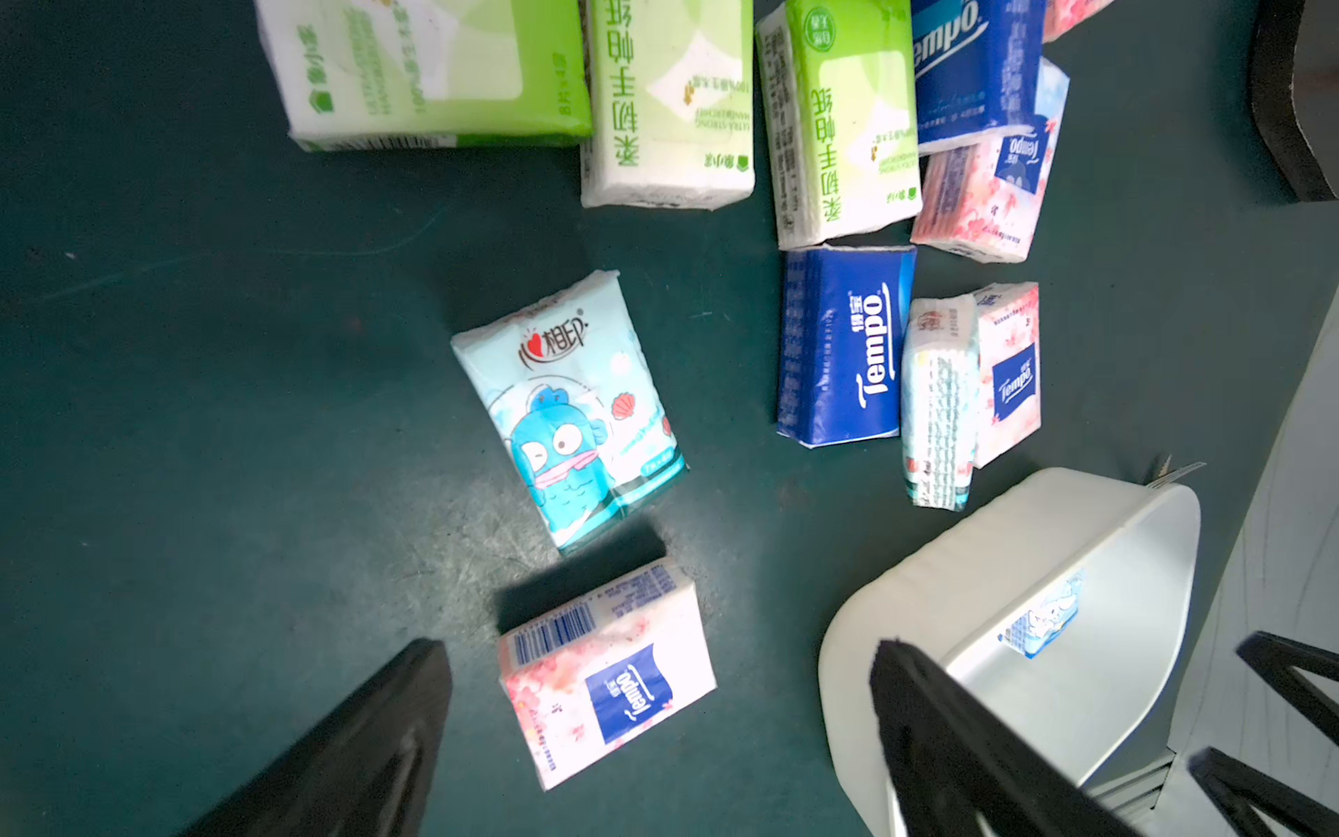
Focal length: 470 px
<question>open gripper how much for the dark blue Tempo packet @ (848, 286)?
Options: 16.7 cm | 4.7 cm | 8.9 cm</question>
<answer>4.7 cm</answer>
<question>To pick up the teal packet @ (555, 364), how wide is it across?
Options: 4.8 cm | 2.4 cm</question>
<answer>4.8 cm</answer>
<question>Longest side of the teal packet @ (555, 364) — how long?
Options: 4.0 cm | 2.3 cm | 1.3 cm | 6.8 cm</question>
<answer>6.8 cm</answer>
